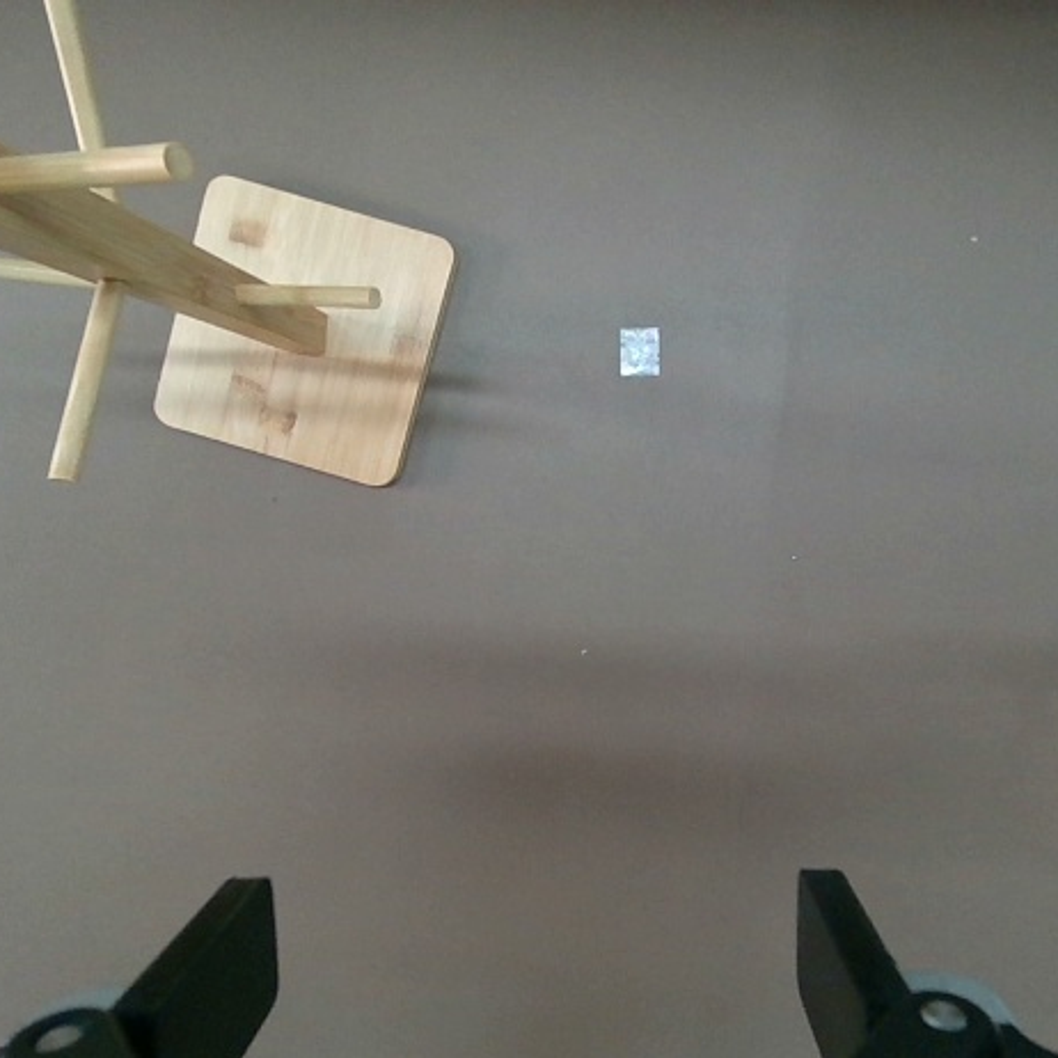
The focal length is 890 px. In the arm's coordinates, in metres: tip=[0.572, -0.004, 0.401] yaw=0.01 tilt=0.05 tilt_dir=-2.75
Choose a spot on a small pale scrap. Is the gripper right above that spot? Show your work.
Small pale scrap: at (640, 342)
Spot straight below the gripper: (612, 589)
Error right in the picture ≈ 0.020 m
Error up in the picture ≈ 0.155 m
Picture right, in the arm's axes = (cos(yaw), sin(yaw)) = (cos(0.01), sin(0.01)) = (1.000, 0.010)
Picture up, in the arm's axes = (-sin(yaw), cos(yaw)) = (-0.010, 1.000)
Move = error right · picture right + error up · picture up = 0.020 · (1.000, 0.010) + 0.155 · (-0.010, 1.000) = (0.018, 0.155) m
New position = tip + move = (0.572, -0.004) + (0.018, 0.155) = (0.590, 0.151) m
Distance to move = √(0.018² + 0.155²) = 0.156 m
Lined up (within 0.02 m)? 0.156 ≥ 0.02, so no
